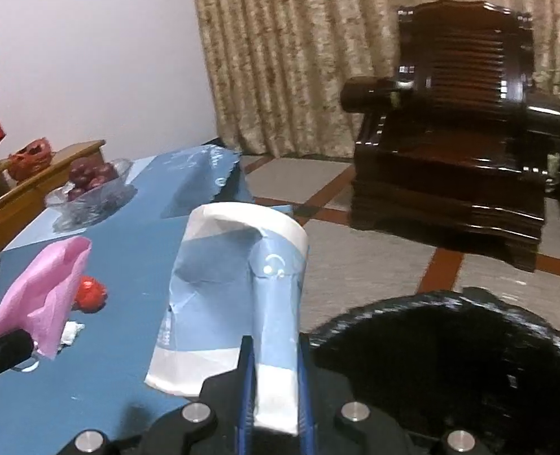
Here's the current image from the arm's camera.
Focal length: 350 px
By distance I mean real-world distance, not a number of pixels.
distance from pixel column 418, row 247 to pixel column 517, row 321	1044 mm.
pixel column 517, row 321 camera range	270 mm.
estimated 3D distance, pixel column 469, row 161 to pixel column 127, row 452	1262 mm.
distance camera to pixel column 524, row 291	944 mm.
measured depth of pixel column 402, row 223	1448 mm.
pixel column 292, row 173 camera range	2155 mm.
d(pixel column 402, row 223, pixel column 524, row 291)	623 mm.
pixel column 127, row 452 vs pixel column 418, row 247 nearer	Pixel column 127, row 452.
